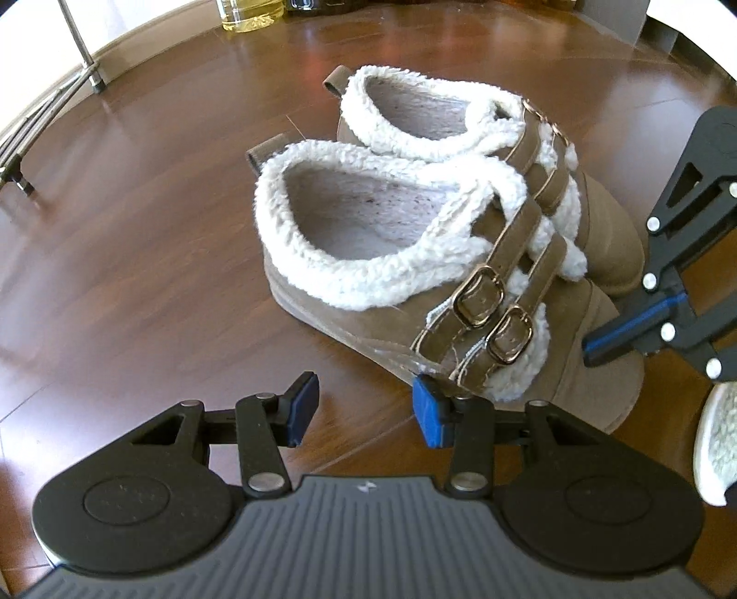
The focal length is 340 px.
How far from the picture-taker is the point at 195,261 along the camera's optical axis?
0.782ft

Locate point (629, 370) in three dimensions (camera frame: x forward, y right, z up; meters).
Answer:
(0.146, 0.143, -0.037)

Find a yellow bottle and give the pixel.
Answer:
(251,14)

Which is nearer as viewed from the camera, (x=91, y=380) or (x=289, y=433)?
(x=289, y=433)

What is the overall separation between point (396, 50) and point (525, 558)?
49.5cm

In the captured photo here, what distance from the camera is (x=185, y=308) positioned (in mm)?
223

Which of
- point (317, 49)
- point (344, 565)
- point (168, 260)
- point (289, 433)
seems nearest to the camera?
point (344, 565)

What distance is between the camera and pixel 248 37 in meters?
0.41

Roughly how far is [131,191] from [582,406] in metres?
0.40

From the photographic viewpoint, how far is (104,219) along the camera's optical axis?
0.26m

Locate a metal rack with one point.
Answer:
[92,69]

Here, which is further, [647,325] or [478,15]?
[478,15]

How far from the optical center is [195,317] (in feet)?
0.72

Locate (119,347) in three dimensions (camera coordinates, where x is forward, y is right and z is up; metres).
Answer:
(0.212, -0.189, -0.035)

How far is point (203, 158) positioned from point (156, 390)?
216 millimetres

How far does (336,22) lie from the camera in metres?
0.42

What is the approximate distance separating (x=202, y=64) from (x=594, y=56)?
67.5cm

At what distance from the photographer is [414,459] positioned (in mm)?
181

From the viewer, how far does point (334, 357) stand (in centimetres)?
20.8
